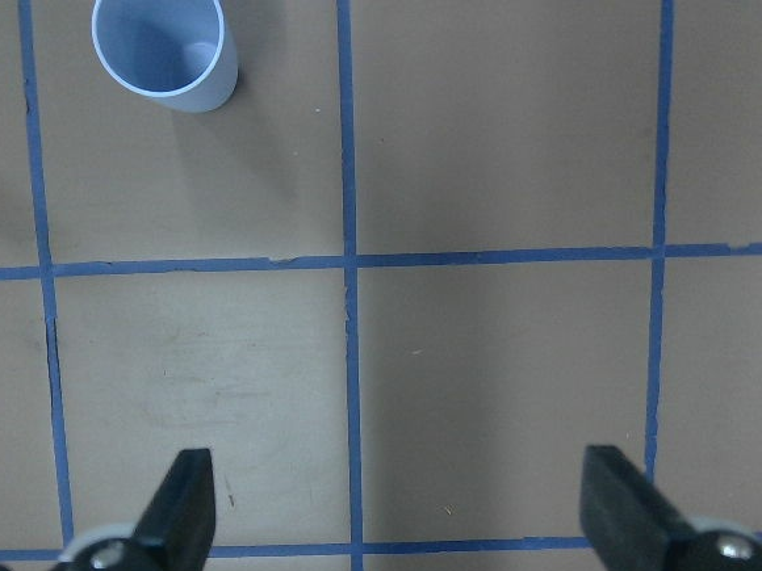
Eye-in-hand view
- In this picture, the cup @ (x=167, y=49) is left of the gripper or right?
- left
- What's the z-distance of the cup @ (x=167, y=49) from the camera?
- approx. 45.1 cm
